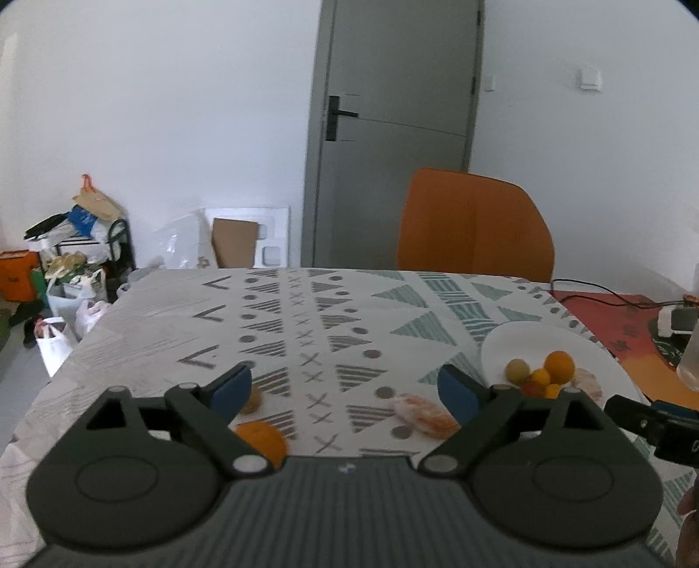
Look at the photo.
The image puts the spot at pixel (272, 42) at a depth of 1.22 m.
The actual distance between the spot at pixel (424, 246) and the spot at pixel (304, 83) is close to 1.19 m.
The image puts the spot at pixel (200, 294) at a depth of 0.42 m.
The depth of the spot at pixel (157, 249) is 1.48 m.
